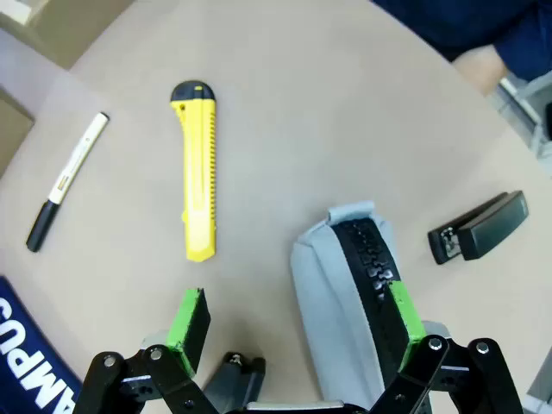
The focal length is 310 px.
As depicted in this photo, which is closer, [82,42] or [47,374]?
[47,374]

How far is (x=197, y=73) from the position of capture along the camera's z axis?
10.02 inches

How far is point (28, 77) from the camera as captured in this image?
0.235 m

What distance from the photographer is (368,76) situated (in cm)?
27.3

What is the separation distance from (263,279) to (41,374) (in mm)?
221

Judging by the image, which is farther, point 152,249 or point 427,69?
point 427,69

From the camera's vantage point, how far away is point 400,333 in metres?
0.103

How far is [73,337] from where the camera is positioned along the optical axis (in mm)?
220

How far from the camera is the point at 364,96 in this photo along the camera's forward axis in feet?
0.884

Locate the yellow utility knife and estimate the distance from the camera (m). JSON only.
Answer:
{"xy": [197, 172], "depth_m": 0.237}

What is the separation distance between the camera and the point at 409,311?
107 millimetres

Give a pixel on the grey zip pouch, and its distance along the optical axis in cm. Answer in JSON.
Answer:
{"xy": [354, 293], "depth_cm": 17.2}

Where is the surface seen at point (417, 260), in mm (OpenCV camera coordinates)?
(125, 41, 260)

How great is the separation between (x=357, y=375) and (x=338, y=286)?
2.50 inches

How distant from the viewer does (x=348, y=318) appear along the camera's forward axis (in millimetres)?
177

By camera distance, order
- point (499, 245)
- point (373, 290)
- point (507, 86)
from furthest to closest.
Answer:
point (507, 86) → point (499, 245) → point (373, 290)

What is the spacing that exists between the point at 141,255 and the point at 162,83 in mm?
150

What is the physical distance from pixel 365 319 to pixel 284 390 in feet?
0.392

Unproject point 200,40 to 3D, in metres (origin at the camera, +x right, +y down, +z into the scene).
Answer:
(-0.071, -0.163, 0.258)
